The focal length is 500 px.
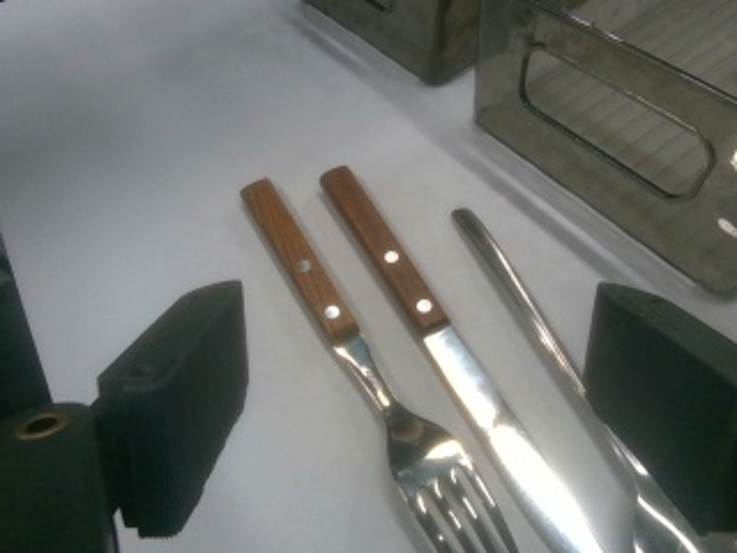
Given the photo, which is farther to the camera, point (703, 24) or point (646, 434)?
point (703, 24)

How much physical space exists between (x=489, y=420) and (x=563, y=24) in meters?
0.145

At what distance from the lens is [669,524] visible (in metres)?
0.156

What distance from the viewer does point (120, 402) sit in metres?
0.064

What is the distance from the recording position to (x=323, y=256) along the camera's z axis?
0.228 metres

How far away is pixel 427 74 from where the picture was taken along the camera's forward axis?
28.0 centimetres

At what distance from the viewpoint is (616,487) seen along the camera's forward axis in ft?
0.537

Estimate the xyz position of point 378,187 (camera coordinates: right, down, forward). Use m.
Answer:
(0.005, -0.044, 0.247)

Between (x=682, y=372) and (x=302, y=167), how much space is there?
0.215 metres

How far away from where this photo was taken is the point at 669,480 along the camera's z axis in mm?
78

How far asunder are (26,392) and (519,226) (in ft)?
0.827

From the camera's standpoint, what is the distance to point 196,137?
282mm

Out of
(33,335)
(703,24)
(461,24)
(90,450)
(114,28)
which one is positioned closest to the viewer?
(90,450)

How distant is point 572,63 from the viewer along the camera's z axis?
188 mm

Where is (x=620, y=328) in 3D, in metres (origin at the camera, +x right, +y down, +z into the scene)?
(0.045, 0.009, 0.089)

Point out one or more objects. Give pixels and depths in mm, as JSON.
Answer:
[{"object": "all-steel utensil handle", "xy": [526, 312], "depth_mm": 200}, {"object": "wooden-handled steel fork", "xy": [344, 335], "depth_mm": 197}, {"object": "wooden-handled steel knife", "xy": [424, 321], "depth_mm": 194}]

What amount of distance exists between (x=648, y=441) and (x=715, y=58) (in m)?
0.276

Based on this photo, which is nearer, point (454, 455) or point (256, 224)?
point (454, 455)
